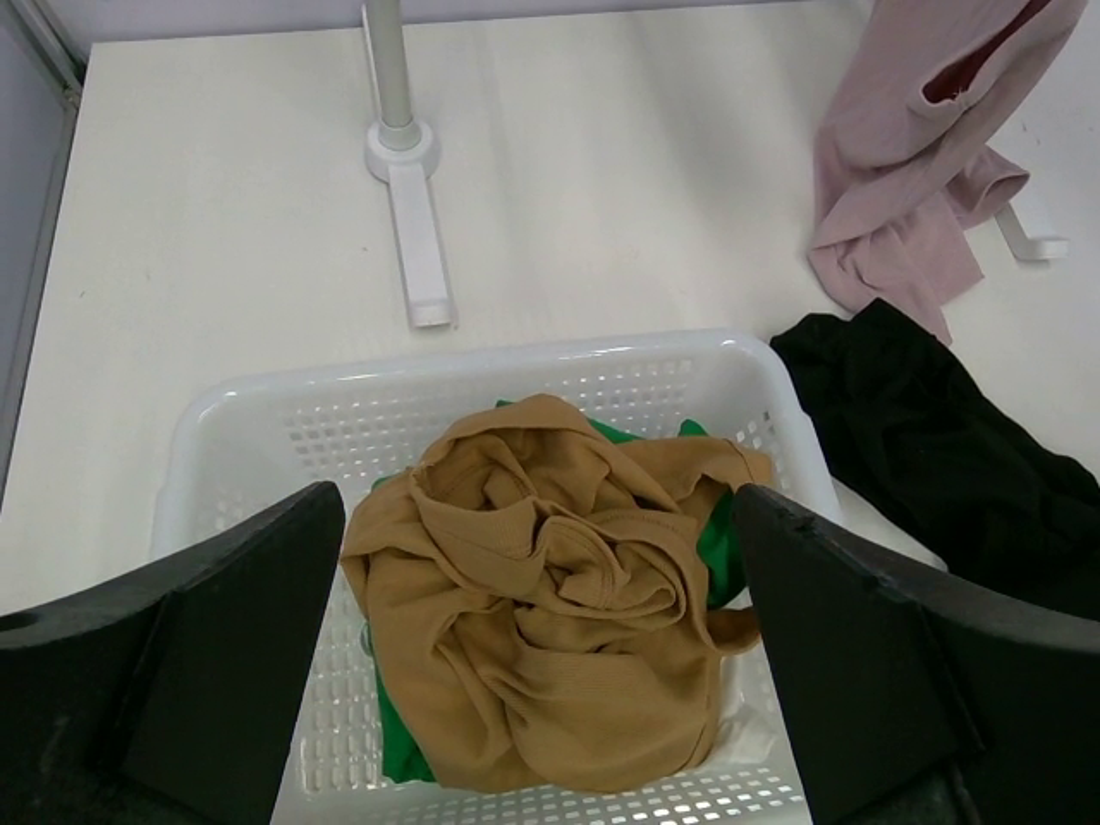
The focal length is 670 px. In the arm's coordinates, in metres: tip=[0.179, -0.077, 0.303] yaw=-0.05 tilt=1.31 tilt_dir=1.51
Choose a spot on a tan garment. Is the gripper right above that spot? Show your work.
Tan garment: at (525, 571)
Going straight down, the gripper lands at: (531, 630)
Gap right in the image ≈ -0.003 m
Gap up in the image ≈ 0.023 m
Image right, in the arm's axes = (cos(yaw), sin(yaw)) = (cos(-0.05), sin(-0.05)) = (0.999, -0.050)
Image up, in the arm's axes = (-sin(yaw), cos(yaw)) = (0.050, 0.999)
Move = gap right * image right + gap up * image up = -0.003 * (0.999, -0.050) + 0.023 * (0.050, 0.999) = (-0.002, 0.023) m
Goal = tip + move = (0.179, -0.077) + (-0.002, 0.023) = (0.177, -0.054) m
Length of the move = sqrt((-0.002)^2 + 0.023^2) = 0.023 m
Lined up (within 0.02 m)? 0.023 >= 0.02, so no
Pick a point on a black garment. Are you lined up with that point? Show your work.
Black garment: at (911, 433)
Going straight down, the gripper lands at: (531, 630)
Gap right in the image ≈ 0.249 m
Gap up in the image ≈ 0.138 m
Image right, in the arm's axes = (cos(yaw), sin(yaw)) = (cos(-0.05), sin(-0.05)) = (0.999, -0.050)
Image up, in the arm's axes = (-sin(yaw), cos(yaw)) = (0.050, 0.999)
Move = gap right * image right + gap up * image up = 0.249 * (0.999, -0.050) + 0.138 * (0.050, 0.999) = (0.256, 0.125) m
Goal = tip + move = (0.179, -0.077) + (0.256, 0.125) = (0.435, 0.048) m
Length of the move = sqrt(0.256^2 + 0.125^2) = 0.285 m
Lined up (within 0.02 m)? 0.285 >= 0.02, so no
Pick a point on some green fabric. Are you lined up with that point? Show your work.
Green fabric: at (719, 550)
Going straight down, the gripper lands at: (531, 630)
Gap right in the image ≈ 0.105 m
Gap up in the image ≈ 0.049 m
Image right, in the arm's axes = (cos(yaw), sin(yaw)) = (cos(-0.05), sin(-0.05)) = (0.999, -0.050)
Image up, in the arm's axes = (-sin(yaw), cos(yaw)) = (0.050, 0.999)
Move = gap right * image right + gap up * image up = 0.105 * (0.999, -0.050) + 0.049 * (0.050, 0.999) = (0.107, 0.044) m
Goal = tip + move = (0.179, -0.077) + (0.107, 0.044) = (0.286, -0.033) m
Length of the move = sqrt(0.107^2 + 0.044^2) = 0.116 m
Lined up (within 0.02 m)? 0.116 >= 0.02, so no
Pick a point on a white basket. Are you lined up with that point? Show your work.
White basket: at (262, 437)
Going straight down, the gripper lands at: (531, 630)
Gap right in the image ≈ -0.159 m
Gap up in the image ≈ 0.110 m
Image right, in the arm's axes = (cos(yaw), sin(yaw)) = (cos(-0.05), sin(-0.05)) = (0.999, -0.050)
Image up, in the arm's axes = (-sin(yaw), cos(yaw)) = (0.050, 0.999)
Move = gap right * image right + gap up * image up = -0.159 * (0.999, -0.050) + 0.110 * (0.050, 0.999) = (-0.153, 0.118) m
Goal = tip + move = (0.179, -0.077) + (-0.153, 0.118) = (0.026, 0.041) m
Length of the move = sqrt((-0.153)^2 + 0.118^2) = 0.193 m
Lined up (within 0.02 m)? 0.193 >= 0.02, so no
